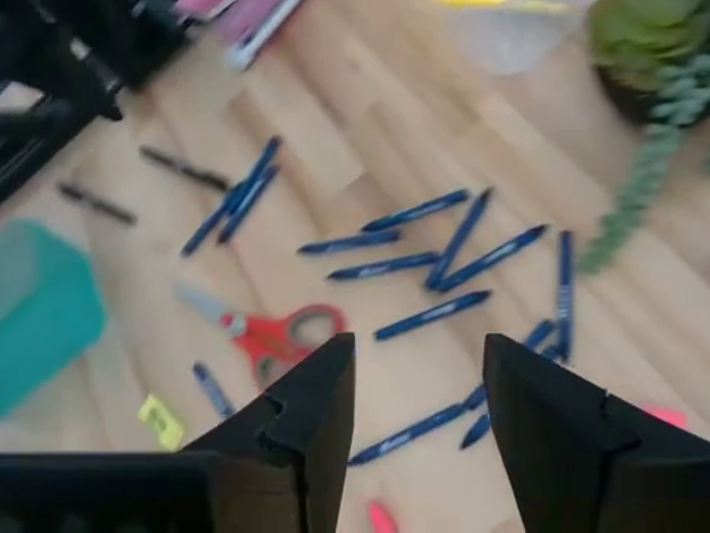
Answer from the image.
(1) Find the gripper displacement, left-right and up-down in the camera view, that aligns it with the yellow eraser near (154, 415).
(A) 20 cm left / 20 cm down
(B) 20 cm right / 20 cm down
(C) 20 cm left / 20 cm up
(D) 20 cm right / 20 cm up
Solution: A
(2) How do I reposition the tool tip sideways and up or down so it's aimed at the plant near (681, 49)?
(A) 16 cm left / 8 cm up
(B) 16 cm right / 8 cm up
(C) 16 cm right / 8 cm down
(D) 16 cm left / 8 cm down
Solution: B
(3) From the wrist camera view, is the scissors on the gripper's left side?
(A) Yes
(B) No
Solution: A
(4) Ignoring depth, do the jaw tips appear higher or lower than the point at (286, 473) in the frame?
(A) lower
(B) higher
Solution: B
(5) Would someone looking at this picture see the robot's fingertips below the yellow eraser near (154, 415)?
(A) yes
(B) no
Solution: B
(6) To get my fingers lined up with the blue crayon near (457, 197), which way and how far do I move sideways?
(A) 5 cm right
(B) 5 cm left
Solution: A
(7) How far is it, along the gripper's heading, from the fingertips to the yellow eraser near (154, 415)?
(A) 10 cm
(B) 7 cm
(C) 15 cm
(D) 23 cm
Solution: D
